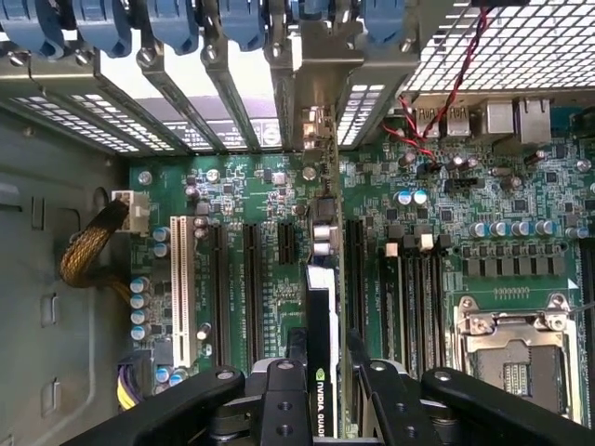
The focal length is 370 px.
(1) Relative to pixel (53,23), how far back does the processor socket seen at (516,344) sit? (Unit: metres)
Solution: 0.11 m
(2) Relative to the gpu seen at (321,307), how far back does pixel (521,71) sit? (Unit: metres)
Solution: 0.02 m
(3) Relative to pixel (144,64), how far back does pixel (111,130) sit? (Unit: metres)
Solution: 0.06 m
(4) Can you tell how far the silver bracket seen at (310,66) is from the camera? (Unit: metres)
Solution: 0.12 m
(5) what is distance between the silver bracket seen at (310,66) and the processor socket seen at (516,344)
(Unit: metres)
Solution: 0.20 m
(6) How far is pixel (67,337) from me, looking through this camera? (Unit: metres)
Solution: 0.17 m
